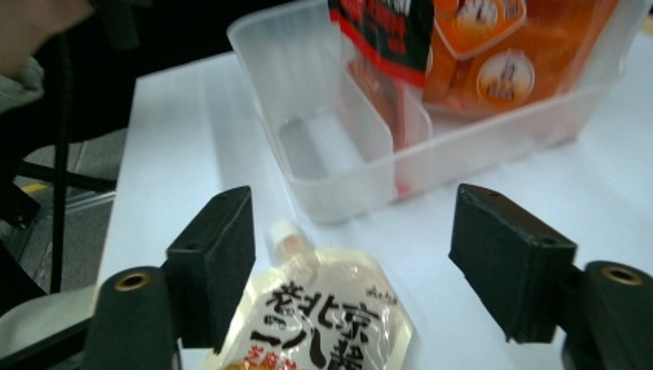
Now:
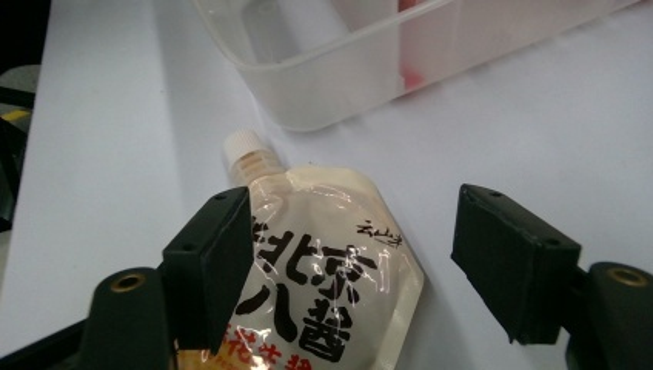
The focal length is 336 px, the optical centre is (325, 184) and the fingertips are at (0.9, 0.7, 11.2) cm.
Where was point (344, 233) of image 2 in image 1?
[357, 294]
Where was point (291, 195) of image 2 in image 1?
[319, 267]
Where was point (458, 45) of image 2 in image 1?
[433, 169]
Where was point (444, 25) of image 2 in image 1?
[423, 158]
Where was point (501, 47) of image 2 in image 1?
[463, 169]
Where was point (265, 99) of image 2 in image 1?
[304, 200]
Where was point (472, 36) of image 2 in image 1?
[441, 164]
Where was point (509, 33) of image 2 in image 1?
[467, 162]
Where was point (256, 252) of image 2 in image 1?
[295, 305]
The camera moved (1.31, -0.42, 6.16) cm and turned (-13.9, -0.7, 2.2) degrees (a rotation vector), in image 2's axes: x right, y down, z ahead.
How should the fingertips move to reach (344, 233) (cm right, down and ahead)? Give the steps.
In image 1: (357, 294)
Lens distortion: small
Corrected for the turn = (357, 294) rotated by (13.9, 0.7, -2.2) degrees = (362, 208)
Shift in y = 208 - 233 = -25 px
Pixels from centre = 208 - 184 = 24 px
Depth = (focal length * move down - pixels from centre * move ahead) / shift = (336 * (-0.42) - 24 * 6.16) / (-25) = (-141.12 - 147.84) / (-25) = -288.96 / (-25) = 11.6 cm
Right of the camera = (x - centre x) * depth / focal length = (344 - 325) * 11.6 / 336 = 0.7 cm
Down from the camera = (y - centre y) * depth / focal length = (233 - 184) * 11.6 / 336 = 1.7 cm
From the fingertips = (right, down, depth) - fingertips = (0.7, 1.7, 11.6) - (0.9, 0.7, 11.2) = (-0.2, 1.0, 0.4) cm
Between the fingers? maybe
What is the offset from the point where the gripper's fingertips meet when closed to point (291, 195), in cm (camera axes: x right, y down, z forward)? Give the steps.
In image 1: (319, 267)
Lens distortion: small
Corrected for the turn = (319, 267) rotated by (13.9, 0.7, -2.2) degrees = (325, 184)
Shift in x = 325 - 291 = 34 px
Pixels from centre = 325 - 325 = 0 px
Depth = (focal length * move right - pixels from centre * move ahead) / shift = (336 * 1.31 - 0 * 6.16) / 34 = (440.16 - 0) / 34 = 440.16 / 34 = 12.9 cm
Right of the camera = (x - centre x) * depth / focal length = (291 - 325) * 12.9 / 336 = -1.3 cm
Down from the camera = (y - centre y) * depth / focal length = (195 - 184) * 12.9 / 336 = 0.4 cm
From the fingertips = (right, down, depth) - fingertips = (-1.3, 0.4, 12.9) - (0.9, 0.7, 11.2) = (-2.2, -0.3, 1.7) cm
Between the fingers? no
